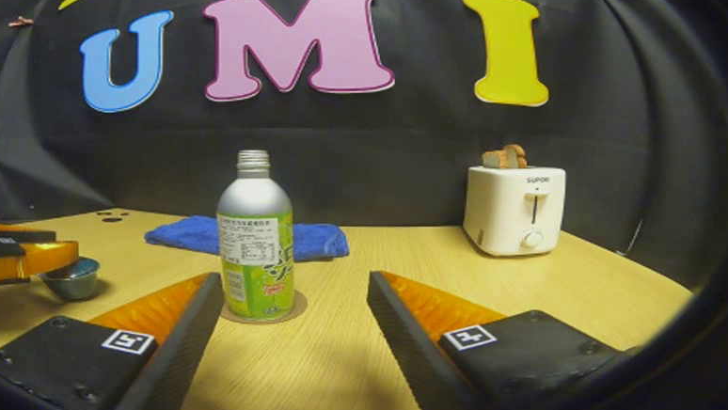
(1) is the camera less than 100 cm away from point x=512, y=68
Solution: Yes.
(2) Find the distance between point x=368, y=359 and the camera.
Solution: 19.8 cm.
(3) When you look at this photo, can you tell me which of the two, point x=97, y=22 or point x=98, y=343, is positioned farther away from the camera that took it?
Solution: Point x=97, y=22.
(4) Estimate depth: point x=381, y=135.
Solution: 55.2 cm.
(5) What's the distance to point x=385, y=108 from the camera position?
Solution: 53.8 cm.
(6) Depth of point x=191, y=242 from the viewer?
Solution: 41.6 cm.
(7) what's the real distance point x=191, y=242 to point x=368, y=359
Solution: 35.0 cm.
